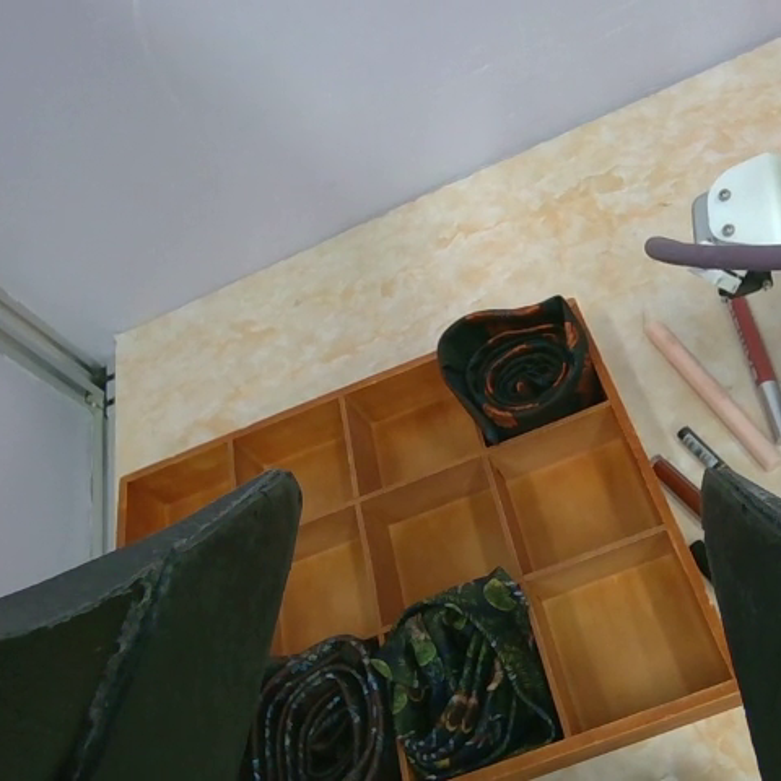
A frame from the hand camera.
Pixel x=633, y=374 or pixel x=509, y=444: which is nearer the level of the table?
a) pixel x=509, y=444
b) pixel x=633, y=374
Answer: b) pixel x=633, y=374
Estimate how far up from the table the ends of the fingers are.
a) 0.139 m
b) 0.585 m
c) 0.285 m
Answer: c) 0.285 m
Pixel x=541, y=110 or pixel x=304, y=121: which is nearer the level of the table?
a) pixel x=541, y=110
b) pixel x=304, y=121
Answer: a) pixel x=541, y=110
